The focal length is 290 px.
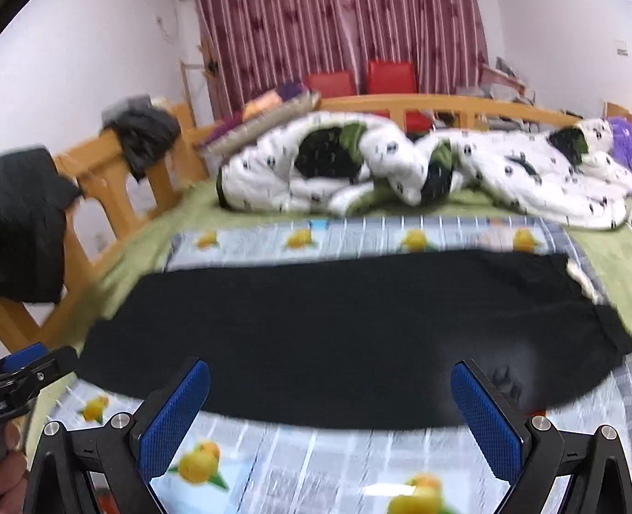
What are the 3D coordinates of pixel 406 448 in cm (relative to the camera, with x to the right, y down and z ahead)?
(9.6, 20.3, 24.5)

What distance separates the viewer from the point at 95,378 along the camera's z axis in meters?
0.363

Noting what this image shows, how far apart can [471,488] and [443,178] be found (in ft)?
2.108

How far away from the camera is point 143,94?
56.79 inches

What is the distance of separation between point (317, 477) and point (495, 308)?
343 mm

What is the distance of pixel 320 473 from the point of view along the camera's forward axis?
0.774ft

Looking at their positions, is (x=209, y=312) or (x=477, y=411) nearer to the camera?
(x=477, y=411)

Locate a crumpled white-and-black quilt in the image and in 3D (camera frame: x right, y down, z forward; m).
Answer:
(417, 167), at (0.219, -0.198, 0.577)

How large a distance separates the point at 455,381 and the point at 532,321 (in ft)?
1.039

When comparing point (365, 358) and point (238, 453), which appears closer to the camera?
point (238, 453)

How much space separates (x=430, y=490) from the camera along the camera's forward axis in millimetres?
195

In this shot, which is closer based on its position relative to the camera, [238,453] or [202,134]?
[238,453]

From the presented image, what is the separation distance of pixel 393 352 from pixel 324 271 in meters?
0.220

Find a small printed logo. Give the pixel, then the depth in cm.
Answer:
(505, 376), 26.4 cm

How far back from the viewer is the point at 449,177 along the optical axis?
660mm

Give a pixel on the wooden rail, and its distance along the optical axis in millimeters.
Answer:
(107, 186), 696 millimeters

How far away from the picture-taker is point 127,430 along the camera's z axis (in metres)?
0.057

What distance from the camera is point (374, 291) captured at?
0.450 m

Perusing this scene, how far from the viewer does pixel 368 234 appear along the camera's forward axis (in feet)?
1.978

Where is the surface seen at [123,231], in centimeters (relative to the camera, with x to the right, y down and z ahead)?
(-62.8, -9.4, 77.8)
